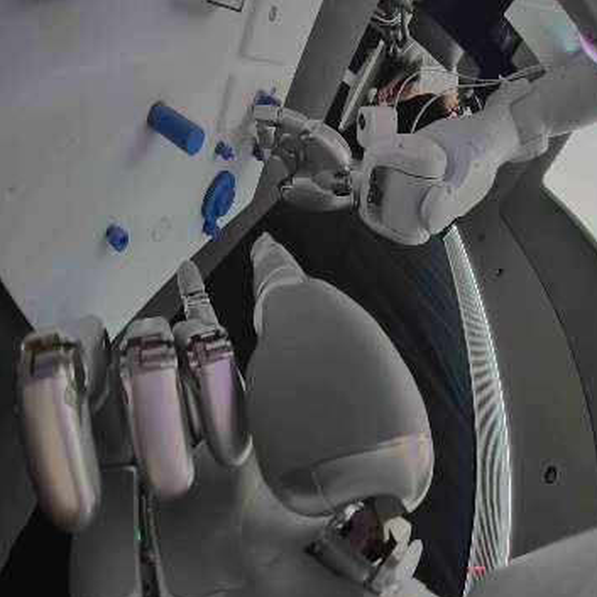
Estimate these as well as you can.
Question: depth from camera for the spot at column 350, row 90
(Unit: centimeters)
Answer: 137.4 centimeters or so.

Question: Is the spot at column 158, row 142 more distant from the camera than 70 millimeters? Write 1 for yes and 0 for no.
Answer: 1

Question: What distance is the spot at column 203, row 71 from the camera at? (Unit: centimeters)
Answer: I'd say 13.3 centimeters.

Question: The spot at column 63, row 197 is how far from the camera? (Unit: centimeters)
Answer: Its depth is about 7.4 centimeters.

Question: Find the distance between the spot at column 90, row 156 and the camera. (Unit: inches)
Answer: I'd estimate 3.1 inches.

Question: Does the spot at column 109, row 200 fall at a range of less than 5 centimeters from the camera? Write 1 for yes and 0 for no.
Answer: 0

